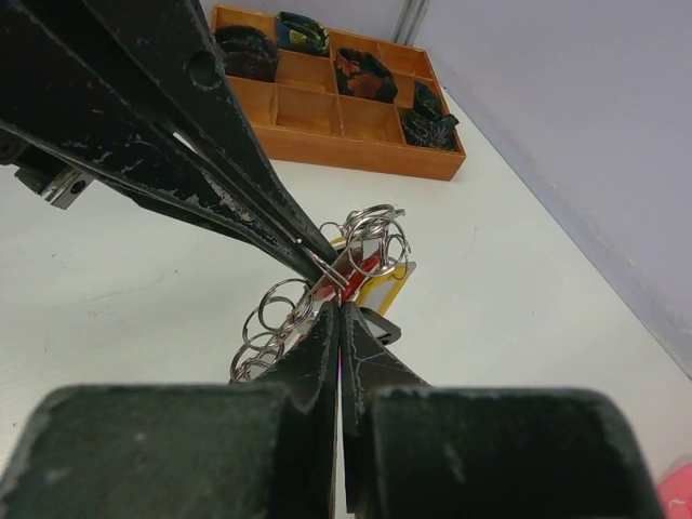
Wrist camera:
(1) Looking at this photo, what's the depth of the surface at column 596, row 93? A rough figure will do. Don't use digits.
Solution: five hundred fifty-five millimetres
(2) How far apart are the surface at column 596, row 93 and the surface at column 321, row 293 in real space, point to point? A rough figure will do. Don't use digits.
Solution: five hundred seventy-seven millimetres
(3) the surface at column 161, row 61 further from lens than the surface at column 677, row 356
Solution: no
